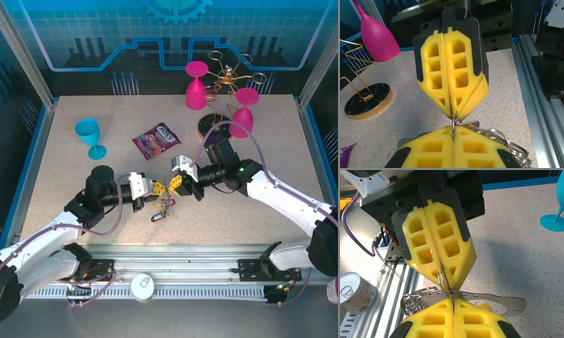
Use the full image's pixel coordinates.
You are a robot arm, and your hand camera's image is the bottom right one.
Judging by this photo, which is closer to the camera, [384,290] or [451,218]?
[451,218]

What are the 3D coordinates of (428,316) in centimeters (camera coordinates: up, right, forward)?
(-3.2, -1.3, 7.1)

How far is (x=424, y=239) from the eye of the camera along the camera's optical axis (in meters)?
0.103

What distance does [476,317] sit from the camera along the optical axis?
72mm

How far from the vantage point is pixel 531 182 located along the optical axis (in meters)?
0.564

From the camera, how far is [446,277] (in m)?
0.097

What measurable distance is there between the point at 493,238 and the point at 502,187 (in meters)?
0.302

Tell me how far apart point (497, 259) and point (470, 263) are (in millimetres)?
277

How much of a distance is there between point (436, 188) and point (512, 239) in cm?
34.1

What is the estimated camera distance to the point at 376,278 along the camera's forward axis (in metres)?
0.366

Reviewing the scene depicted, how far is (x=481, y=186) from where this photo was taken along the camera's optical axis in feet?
0.416

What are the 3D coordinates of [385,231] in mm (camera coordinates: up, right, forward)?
(82, -227, 458)

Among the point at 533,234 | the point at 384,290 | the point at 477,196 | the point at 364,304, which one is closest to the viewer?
the point at 477,196

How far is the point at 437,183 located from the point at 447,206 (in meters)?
0.020

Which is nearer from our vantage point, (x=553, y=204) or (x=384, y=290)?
(x=384, y=290)

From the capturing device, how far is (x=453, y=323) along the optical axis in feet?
0.204

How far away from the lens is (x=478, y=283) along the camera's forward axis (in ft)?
1.059
